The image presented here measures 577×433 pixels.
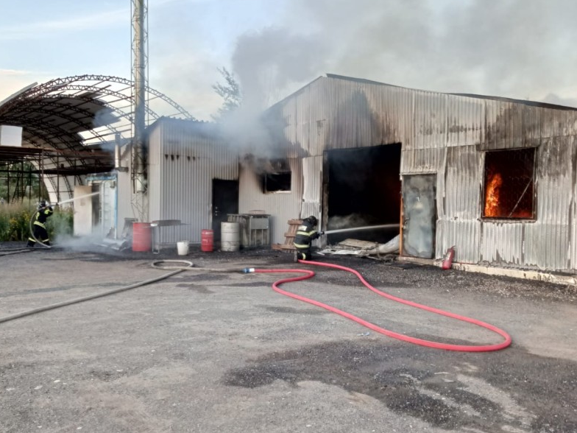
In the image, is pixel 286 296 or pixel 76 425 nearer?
pixel 76 425

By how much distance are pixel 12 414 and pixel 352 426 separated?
2421 millimetres

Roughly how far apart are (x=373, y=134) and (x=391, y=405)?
10.2 m

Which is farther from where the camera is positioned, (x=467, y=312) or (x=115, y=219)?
(x=115, y=219)

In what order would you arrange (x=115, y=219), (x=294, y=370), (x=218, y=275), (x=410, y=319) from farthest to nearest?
1. (x=115, y=219)
2. (x=218, y=275)
3. (x=410, y=319)
4. (x=294, y=370)

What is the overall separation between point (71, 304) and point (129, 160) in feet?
32.5

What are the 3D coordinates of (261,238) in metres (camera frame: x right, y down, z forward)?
(-0.84, 0.71, 16.05)

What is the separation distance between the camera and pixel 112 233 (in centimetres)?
1703

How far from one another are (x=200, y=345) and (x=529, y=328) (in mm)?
4109

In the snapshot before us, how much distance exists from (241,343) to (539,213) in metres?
7.15

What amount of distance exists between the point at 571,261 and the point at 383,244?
5756 mm

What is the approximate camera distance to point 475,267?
11.0 metres

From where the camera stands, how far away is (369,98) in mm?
13482

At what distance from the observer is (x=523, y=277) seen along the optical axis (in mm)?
10052

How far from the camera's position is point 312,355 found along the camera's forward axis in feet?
16.7

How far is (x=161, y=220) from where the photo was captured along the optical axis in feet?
50.6

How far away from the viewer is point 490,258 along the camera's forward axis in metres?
10.7

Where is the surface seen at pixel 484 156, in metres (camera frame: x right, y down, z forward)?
(4.24, -1.30, 10.95)

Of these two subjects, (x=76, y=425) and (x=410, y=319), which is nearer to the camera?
(x=76, y=425)

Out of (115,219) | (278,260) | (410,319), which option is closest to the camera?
(410,319)

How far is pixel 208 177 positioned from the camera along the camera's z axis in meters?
17.1

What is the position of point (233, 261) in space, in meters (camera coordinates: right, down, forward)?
(-1.40, 1.14, 13.11)

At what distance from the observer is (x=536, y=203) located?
10018 millimetres
